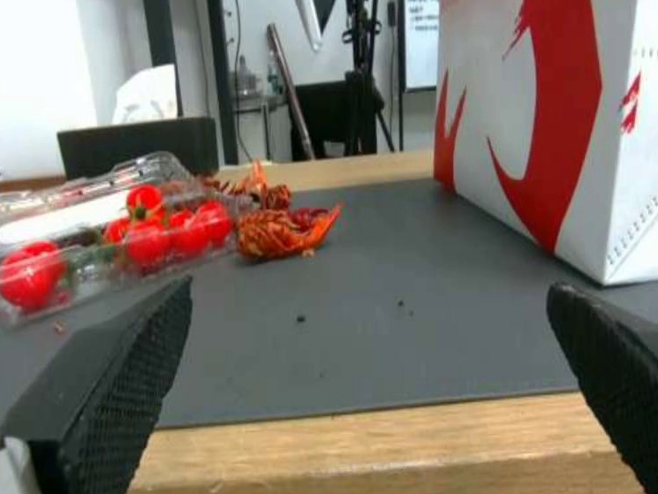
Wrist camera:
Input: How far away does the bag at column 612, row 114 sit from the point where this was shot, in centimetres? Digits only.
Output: 23.4
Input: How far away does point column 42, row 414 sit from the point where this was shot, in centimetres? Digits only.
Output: 7.2
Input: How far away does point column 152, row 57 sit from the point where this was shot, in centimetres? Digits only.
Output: 89.6
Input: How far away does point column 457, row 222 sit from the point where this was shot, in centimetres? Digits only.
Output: 38.9
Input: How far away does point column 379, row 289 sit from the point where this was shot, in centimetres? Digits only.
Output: 28.4
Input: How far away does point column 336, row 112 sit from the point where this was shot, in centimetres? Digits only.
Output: 270.1
